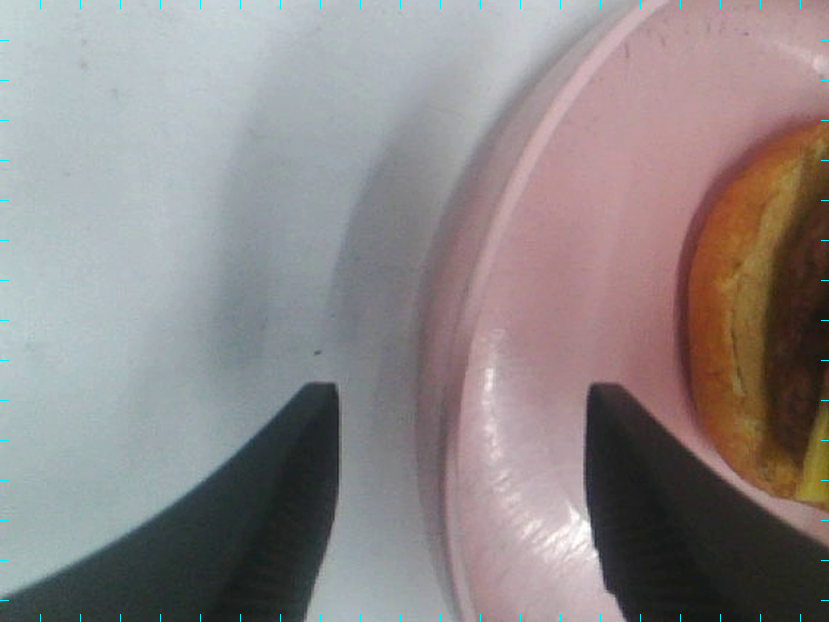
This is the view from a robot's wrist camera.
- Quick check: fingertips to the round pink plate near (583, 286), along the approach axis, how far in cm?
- 6.3 centimetres
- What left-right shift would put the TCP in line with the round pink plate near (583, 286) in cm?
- Right by 3.1 centimetres
